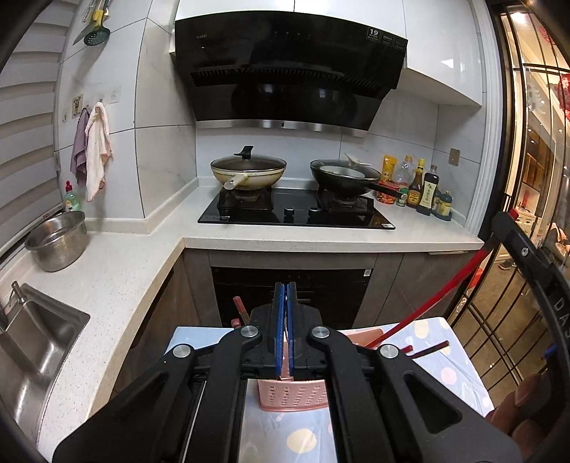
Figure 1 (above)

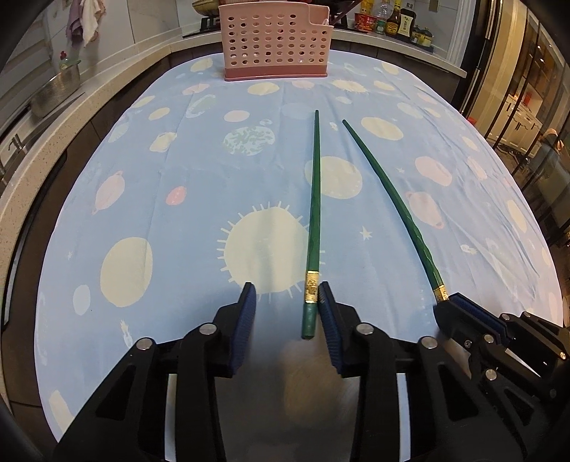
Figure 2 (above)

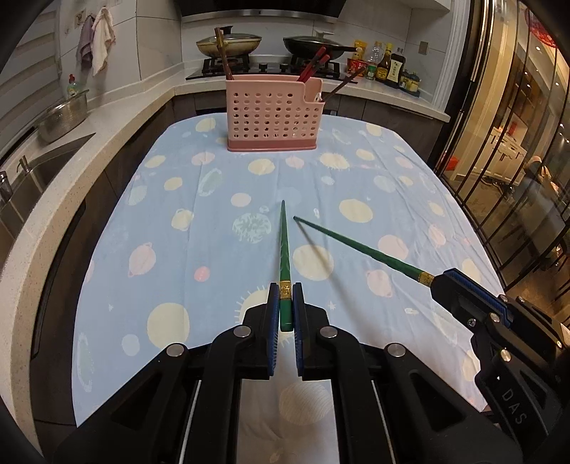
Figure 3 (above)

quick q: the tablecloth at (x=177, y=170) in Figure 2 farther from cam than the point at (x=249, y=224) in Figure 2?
Yes

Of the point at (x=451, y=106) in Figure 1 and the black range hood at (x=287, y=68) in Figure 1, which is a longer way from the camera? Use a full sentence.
For the point at (x=451, y=106) in Figure 1 versus the black range hood at (x=287, y=68) in Figure 1, the deeper object is the point at (x=451, y=106) in Figure 1.

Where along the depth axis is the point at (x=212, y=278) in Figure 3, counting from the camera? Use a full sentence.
The point at (x=212, y=278) in Figure 3 is at a depth of 23 centimetres.

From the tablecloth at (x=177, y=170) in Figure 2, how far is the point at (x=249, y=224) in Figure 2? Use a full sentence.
The segment joining the tablecloth at (x=177, y=170) in Figure 2 and the point at (x=249, y=224) in Figure 2 has a length of 9 centimetres.

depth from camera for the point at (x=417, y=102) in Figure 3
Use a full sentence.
The camera sees the point at (x=417, y=102) in Figure 3 at a depth of 81 centimetres.

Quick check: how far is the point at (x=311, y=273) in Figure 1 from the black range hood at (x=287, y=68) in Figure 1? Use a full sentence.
In the real scene, the point at (x=311, y=273) in Figure 1 and the black range hood at (x=287, y=68) in Figure 1 are separated by 78 centimetres, point to point.

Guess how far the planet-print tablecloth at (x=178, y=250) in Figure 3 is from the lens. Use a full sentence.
The planet-print tablecloth at (x=178, y=250) in Figure 3 appears at a camera distance of 25 centimetres.

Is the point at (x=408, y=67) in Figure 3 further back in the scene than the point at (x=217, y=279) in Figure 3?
Yes

